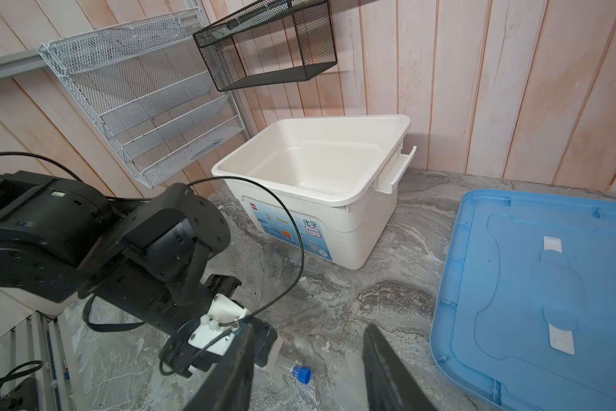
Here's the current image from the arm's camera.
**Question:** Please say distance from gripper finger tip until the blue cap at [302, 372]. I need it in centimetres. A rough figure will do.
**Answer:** 25 centimetres

